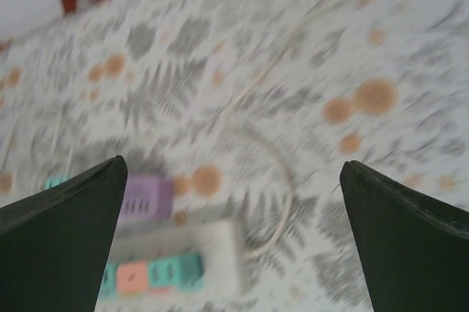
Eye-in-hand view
**answer left or right: which way must the purple socket block at pixel x=147, y=199 move to be horizontally centred in the image?**
right

**Which horizontal direction does the purple socket block at pixel x=147, y=199 take toward the white power strip in this image, right or left?**
right

**Is the gripper's fingertip position past the purple socket block at pixel x=147, y=199 after moving 9 cm forward? Yes or no?**
no

